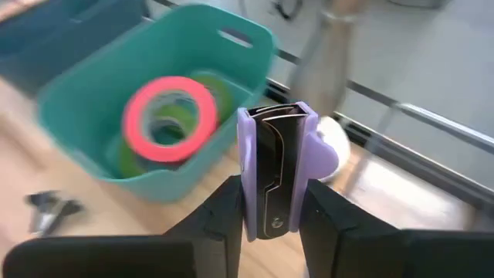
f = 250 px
If a caption for this image read 'the pink tape roll near 174,153 is on the left, the purple staple remover is on the right', would the caption contain an error? no
If both were identical tools, which would look larger to this wrist camera, the purple staple remover or the green tape roll near 213,83? the purple staple remover
Seen from the camera, in which direction would pushing the purple staple remover sideways first bring it nearer to the pink tape roll near 174,153: right or left? left
